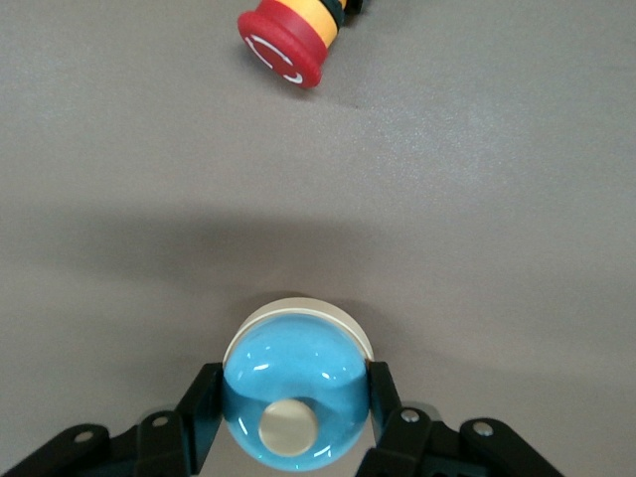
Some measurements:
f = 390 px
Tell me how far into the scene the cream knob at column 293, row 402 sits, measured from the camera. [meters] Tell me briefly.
Along the camera's viewing axis, the cream knob at column 293, row 402 is 0.124 m out.
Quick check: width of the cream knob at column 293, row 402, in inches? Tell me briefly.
The estimated width of the cream knob at column 293, row 402 is 0.8 in.
